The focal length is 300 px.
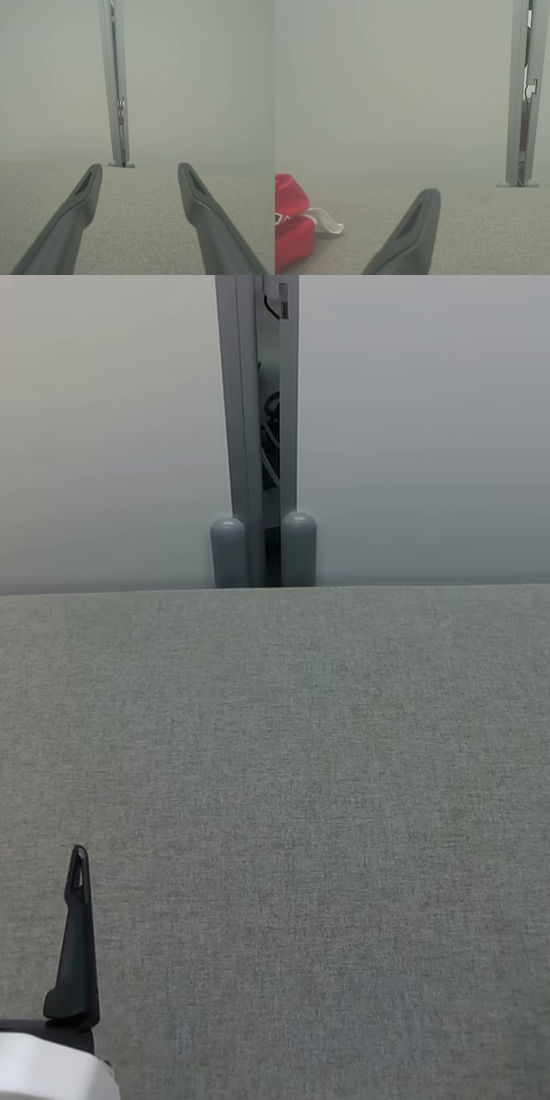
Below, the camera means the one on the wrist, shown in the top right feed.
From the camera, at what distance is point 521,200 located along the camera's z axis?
15.52 inches

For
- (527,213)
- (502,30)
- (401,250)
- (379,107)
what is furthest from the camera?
(379,107)

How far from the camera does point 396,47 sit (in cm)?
64.9

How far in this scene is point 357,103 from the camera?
0.71 meters

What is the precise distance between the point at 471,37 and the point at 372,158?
35.7 centimetres

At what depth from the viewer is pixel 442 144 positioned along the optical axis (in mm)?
702

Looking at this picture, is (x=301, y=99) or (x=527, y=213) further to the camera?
(x=301, y=99)

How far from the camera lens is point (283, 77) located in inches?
28.19

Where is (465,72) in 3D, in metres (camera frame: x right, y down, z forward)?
(0.111, -0.139, 0.637)

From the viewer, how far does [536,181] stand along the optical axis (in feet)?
2.26

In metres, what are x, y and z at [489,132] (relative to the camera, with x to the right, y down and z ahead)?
(0.172, -0.011, 0.670)

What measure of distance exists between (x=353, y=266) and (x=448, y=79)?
0.45m

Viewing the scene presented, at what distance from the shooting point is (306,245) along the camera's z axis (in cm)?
31.7

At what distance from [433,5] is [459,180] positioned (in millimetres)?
390

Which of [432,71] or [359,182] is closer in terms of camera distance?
[432,71]

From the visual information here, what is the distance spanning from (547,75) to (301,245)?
0.54 metres

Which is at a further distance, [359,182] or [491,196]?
[359,182]

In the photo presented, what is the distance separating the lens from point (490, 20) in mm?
593

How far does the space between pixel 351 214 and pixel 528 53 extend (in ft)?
1.52

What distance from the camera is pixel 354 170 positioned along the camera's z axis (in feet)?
2.52

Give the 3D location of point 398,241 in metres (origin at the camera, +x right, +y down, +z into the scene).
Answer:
(-0.004, 0.028, 0.082)

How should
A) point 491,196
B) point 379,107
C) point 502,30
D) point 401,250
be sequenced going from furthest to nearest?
point 379,107, point 502,30, point 491,196, point 401,250

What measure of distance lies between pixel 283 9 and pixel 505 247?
61.6cm
